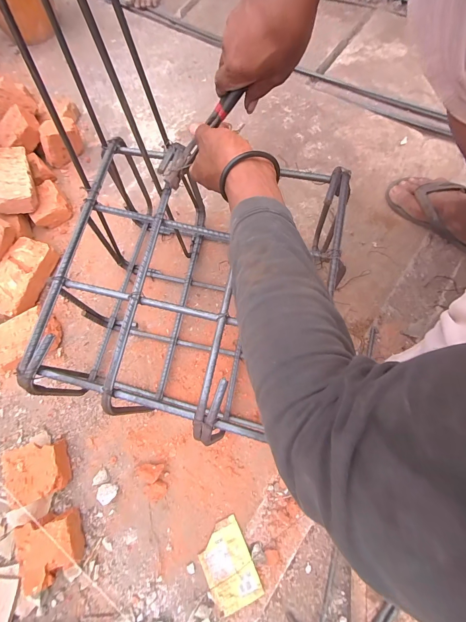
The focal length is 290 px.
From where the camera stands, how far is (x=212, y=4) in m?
1.071

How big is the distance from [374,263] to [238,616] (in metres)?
0.613

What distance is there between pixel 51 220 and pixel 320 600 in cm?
82.5

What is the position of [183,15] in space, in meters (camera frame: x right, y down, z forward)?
(-0.184, -1.106, 1.087)

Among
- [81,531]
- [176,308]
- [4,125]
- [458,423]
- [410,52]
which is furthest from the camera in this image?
[410,52]

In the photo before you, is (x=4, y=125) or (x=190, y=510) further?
(x=4, y=125)

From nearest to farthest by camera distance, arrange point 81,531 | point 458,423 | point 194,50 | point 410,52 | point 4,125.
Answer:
point 458,423 < point 81,531 < point 4,125 < point 194,50 < point 410,52

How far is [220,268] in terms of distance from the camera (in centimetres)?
60.0

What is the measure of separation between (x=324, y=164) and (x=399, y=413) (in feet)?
2.164

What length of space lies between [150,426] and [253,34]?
1.762 feet

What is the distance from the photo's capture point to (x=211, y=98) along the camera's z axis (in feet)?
2.453

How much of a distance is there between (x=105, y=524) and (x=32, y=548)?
95 millimetres

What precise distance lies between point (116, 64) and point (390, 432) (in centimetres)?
105.8

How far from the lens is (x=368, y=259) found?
57.6 centimetres

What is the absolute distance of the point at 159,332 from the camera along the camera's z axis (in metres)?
0.562

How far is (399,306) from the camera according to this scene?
0.546m

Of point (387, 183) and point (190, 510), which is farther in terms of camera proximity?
point (387, 183)

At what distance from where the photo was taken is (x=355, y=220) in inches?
23.93

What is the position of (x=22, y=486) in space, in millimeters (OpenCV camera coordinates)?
(-320, 266, 442)

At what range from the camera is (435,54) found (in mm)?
294

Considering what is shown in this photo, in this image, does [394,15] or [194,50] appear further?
[394,15]

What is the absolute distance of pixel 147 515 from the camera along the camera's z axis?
462 mm

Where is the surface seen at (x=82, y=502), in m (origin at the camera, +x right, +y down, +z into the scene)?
(-0.243, 0.311, 0.471)
